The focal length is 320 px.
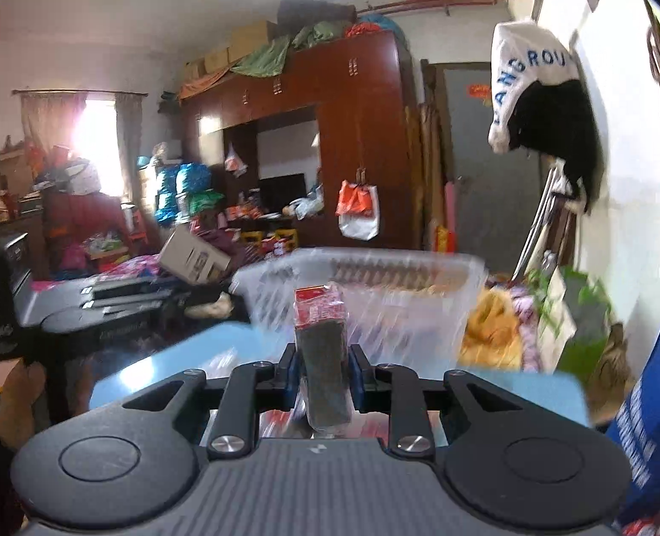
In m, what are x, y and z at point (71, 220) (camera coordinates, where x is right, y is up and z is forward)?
(-2.463, 0.476, 2.264)

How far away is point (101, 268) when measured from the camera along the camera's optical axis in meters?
2.372

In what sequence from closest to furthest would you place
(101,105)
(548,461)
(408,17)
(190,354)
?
(548,461) → (190,354) → (408,17) → (101,105)

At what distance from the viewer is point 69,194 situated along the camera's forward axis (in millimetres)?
2226

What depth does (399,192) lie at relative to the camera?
2439 millimetres

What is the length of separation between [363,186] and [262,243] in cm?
109.9

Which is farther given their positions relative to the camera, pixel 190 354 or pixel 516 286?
pixel 516 286

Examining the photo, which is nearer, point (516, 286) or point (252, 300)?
point (252, 300)

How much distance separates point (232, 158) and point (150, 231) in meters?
1.329

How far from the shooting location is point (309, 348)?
4.66 inches

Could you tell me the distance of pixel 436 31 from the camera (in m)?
2.340

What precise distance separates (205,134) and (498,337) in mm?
3546

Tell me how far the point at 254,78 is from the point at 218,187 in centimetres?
128.6

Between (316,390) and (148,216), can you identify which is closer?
(316,390)

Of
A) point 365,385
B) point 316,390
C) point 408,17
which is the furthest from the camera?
point 408,17

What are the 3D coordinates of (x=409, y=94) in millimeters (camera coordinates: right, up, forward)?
(692, 1496, 2388)

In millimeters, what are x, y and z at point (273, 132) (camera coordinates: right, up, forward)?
(-638, 1549, 3343)

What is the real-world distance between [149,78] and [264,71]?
1.915 meters

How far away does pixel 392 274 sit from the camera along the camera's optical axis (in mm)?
454

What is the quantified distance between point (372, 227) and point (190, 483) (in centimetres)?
254.4

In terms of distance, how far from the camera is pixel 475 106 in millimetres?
2251

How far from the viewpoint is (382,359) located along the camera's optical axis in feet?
0.974

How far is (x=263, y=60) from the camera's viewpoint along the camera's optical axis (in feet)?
8.591
